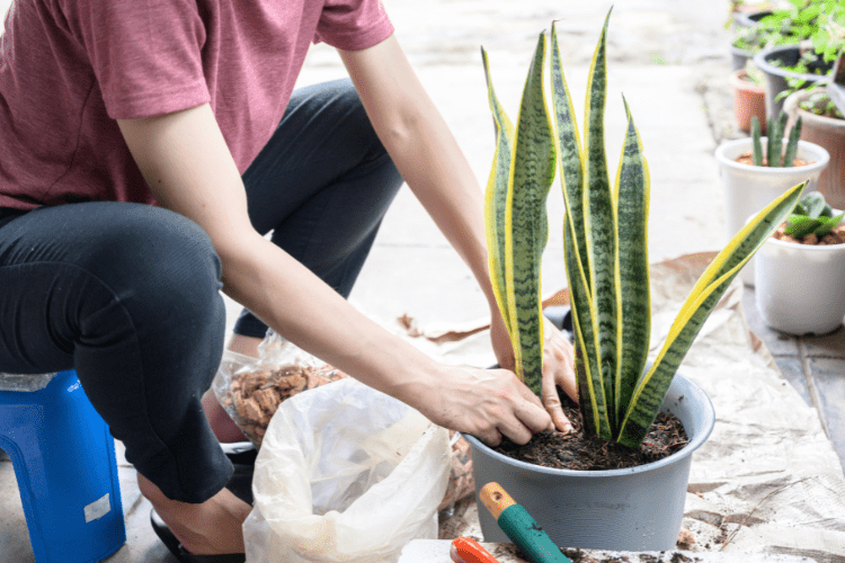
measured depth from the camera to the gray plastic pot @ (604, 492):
1.28 m
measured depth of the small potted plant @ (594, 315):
1.30 m
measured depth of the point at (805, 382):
1.89 m
